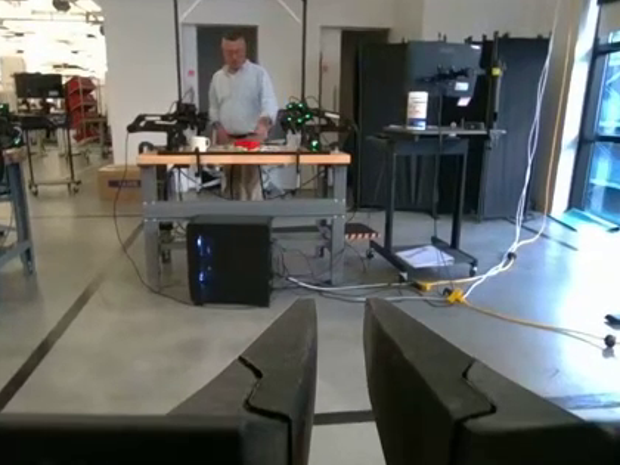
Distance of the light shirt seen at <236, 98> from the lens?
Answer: About 114.6 in
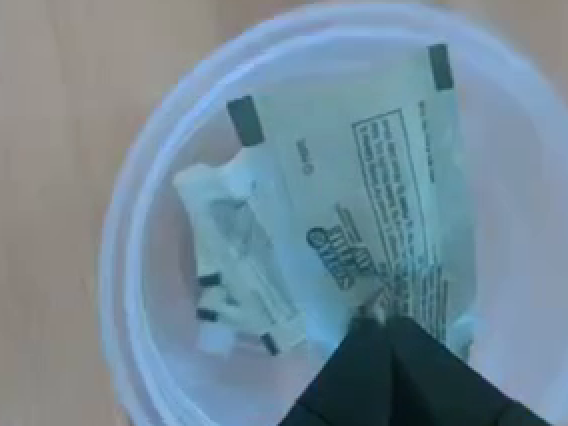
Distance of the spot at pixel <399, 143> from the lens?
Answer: About 4.5 in
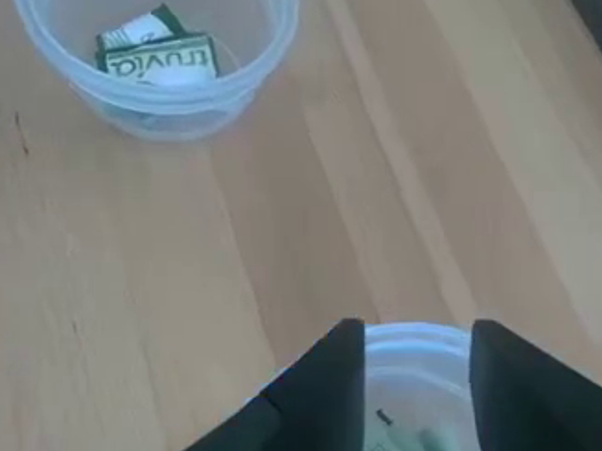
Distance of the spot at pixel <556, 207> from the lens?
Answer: About 11.4 in
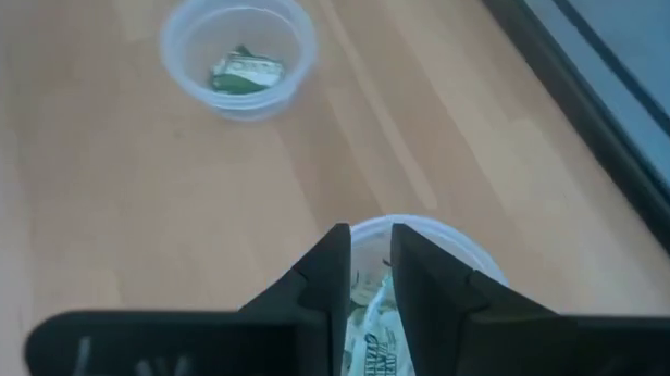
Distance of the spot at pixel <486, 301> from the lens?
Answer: About 2.4 in
